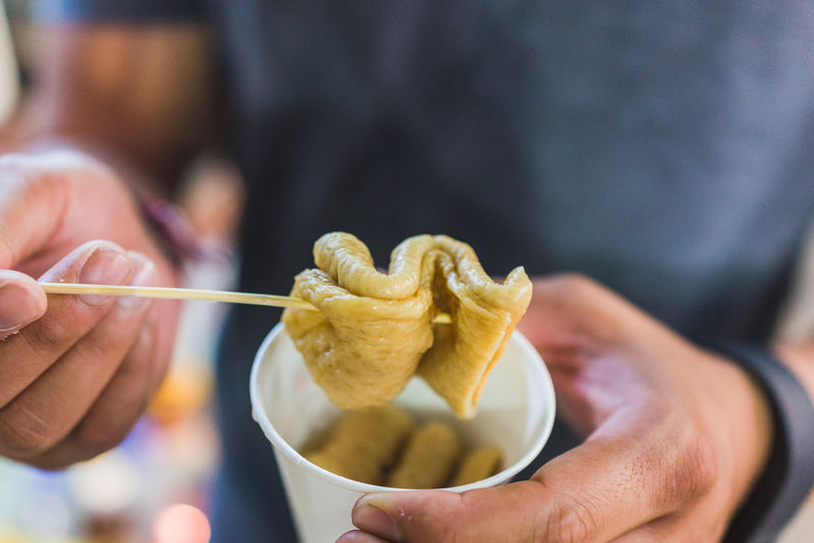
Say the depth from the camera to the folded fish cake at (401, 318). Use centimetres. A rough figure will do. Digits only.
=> 19
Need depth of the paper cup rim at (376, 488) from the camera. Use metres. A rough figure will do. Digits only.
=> 0.19
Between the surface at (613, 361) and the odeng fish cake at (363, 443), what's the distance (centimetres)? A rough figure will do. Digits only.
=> 7
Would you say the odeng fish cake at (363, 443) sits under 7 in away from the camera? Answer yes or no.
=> no
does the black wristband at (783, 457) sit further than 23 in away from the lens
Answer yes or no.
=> no
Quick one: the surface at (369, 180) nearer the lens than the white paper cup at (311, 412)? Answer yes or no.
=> no
